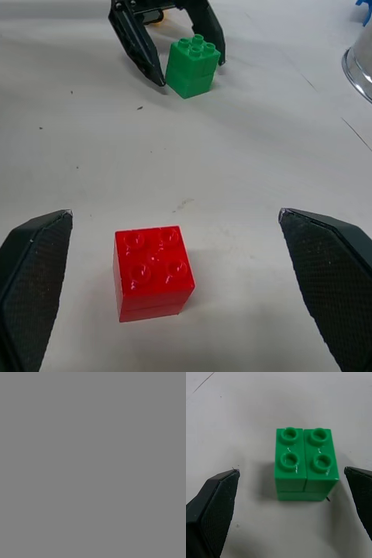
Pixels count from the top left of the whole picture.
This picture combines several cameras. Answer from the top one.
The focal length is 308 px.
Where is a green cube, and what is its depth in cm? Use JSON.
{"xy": [192, 68], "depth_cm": 25.5}
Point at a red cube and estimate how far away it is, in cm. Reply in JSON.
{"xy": [154, 271], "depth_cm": 12.7}
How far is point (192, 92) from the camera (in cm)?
27.5
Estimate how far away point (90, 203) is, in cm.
19.1
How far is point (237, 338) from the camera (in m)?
0.147
